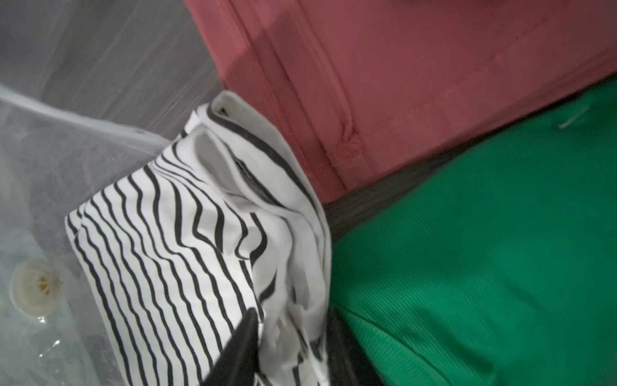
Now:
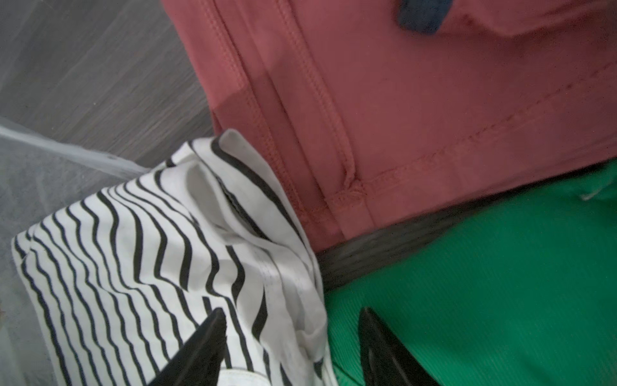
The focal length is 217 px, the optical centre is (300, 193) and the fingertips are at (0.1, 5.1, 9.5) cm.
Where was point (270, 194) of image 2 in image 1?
[277, 159]
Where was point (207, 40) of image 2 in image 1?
[216, 16]
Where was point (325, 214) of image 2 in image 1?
[327, 169]
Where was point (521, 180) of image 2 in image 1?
[505, 117]
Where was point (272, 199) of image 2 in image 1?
[280, 164]
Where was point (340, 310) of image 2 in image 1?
[345, 253]
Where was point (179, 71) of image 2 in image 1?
[192, 52]
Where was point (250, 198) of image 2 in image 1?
[259, 165]
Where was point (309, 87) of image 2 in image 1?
[308, 51]
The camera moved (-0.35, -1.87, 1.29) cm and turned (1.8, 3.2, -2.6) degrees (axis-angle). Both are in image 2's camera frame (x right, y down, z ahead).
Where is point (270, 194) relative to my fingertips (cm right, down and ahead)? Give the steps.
In image 1: (277, 159)
Lens distortion: small, but non-square pixels can throw off triangulation
Depth ≈ 10.0 cm
Right of the camera = (x - centre x) * depth / focal length = (270 - 300) * 10.0 / 217 = -1.4 cm
Down from the camera = (y - centre y) * depth / focal length = (194 - 193) * 10.0 / 217 = 0.0 cm
Offset = (right, down, depth) - fingertips = (-1.4, 0.0, 10.0) - (0.1, 5.1, 9.5) = (-1.5, -5.1, 0.5) cm
Between the fingers? no
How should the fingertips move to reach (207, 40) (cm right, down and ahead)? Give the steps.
In image 1: (216, 16)
Lens distortion: small, but non-square pixels can throw off triangulation
Depth ≈ 10.3 cm
Right of the camera ≈ -4.4 cm
Down from the camera ≈ -6.8 cm
Offset = (right, down, depth) - fingertips = (-4.4, -6.8, 10.3) - (0.1, 5.1, 9.5) = (-4.5, -11.9, 0.8) cm
Between the fingers? no
